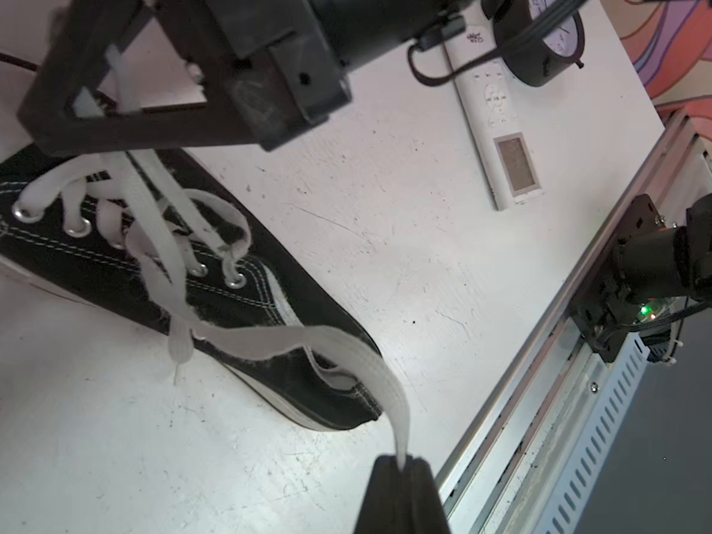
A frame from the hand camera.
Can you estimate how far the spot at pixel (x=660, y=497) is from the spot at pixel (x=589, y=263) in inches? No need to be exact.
Around 9 inches.

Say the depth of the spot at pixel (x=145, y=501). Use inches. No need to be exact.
It's roughly 8 inches from the lens.

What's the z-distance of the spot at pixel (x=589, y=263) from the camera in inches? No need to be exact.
Close to 15 inches.

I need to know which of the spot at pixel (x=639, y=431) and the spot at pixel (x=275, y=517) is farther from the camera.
That would be the spot at pixel (x=639, y=431).

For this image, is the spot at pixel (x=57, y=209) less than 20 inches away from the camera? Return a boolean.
true

